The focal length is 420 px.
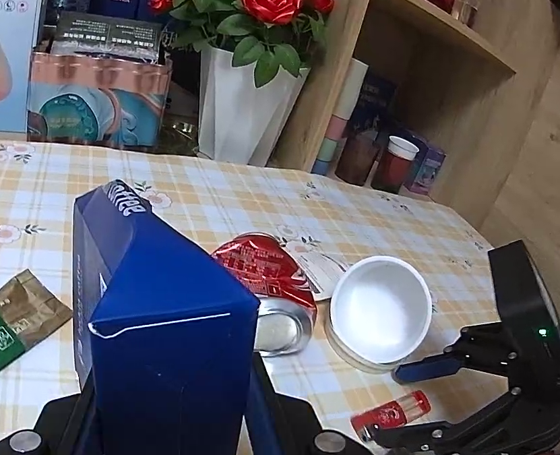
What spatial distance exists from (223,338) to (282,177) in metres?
0.565

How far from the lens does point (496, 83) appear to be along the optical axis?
30.96 inches

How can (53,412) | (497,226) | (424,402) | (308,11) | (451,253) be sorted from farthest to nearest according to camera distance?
(497,226) > (451,253) > (308,11) > (424,402) > (53,412)

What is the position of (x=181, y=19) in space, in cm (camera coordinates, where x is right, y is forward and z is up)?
(-12.8, 54.7, 30.9)

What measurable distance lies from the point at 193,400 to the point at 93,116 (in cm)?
53.1

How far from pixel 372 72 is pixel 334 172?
0.353 m

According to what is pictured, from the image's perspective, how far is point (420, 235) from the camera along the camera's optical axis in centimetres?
66.3

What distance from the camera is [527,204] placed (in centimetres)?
83.9

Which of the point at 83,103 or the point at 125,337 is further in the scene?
the point at 83,103

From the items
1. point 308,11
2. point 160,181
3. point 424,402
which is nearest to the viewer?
point 424,402

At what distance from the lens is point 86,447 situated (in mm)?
68

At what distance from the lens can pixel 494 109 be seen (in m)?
0.802

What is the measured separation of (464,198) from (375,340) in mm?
665

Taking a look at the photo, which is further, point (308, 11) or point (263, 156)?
point (263, 156)

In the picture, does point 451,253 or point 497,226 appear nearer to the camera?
point 451,253

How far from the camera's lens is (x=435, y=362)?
0.318m

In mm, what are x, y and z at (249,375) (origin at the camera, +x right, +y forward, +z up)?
(-7, 98, -36)

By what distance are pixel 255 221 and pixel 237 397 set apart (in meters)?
0.401

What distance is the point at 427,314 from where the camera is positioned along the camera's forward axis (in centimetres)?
31.9

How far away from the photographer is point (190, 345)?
0.086m

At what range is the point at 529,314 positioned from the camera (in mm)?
198

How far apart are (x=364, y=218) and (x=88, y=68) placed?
17.76 inches

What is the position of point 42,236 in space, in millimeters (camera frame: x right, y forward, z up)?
(-214, 332, -6)
